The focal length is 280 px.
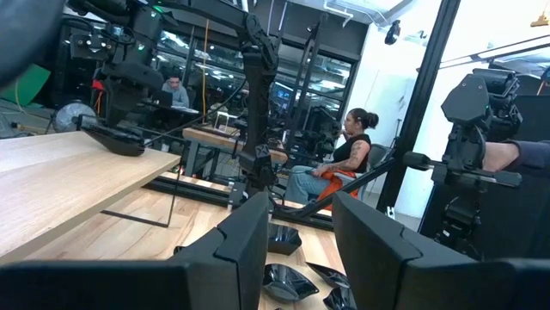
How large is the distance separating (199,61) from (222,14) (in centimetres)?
343.2

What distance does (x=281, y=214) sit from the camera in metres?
0.757

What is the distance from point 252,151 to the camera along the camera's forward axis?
2.353ft

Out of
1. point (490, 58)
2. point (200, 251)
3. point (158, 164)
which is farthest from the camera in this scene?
point (490, 58)

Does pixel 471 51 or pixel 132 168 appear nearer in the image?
pixel 132 168

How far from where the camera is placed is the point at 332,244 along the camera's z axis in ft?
2.227

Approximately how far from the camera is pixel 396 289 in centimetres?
6.1

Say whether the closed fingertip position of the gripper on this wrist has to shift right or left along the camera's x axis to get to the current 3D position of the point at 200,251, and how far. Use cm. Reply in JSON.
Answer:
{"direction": "left", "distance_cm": 2.7}

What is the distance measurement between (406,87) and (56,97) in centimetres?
533.4

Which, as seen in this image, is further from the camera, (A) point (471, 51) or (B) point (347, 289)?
(A) point (471, 51)

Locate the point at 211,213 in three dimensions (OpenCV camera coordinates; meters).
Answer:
(-0.159, 0.136, 0.678)

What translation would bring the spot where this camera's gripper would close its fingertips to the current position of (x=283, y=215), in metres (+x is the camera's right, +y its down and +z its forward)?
(0.007, 0.138, 0.648)

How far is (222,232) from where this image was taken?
0.071 meters

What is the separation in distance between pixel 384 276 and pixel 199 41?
4.072m

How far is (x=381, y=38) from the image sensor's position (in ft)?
13.180

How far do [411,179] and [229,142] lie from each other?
2.647 meters

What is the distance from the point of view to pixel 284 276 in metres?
0.452

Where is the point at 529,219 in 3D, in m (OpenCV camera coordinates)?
(1.537, 0.372, 1.674)

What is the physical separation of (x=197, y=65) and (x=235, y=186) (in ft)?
11.023

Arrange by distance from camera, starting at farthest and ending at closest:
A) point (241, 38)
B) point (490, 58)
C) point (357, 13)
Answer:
point (357, 13), point (490, 58), point (241, 38)

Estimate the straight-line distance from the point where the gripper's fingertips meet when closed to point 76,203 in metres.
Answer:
0.242

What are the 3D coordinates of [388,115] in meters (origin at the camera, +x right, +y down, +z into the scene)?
(1.691, -0.635, 4.194)

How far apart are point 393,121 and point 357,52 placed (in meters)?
1.154

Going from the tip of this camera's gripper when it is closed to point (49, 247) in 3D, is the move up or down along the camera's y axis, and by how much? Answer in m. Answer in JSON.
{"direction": "down", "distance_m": 0.114}

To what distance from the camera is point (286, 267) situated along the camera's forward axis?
0.475 m

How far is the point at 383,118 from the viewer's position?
419.9cm

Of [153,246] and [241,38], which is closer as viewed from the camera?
[153,246]
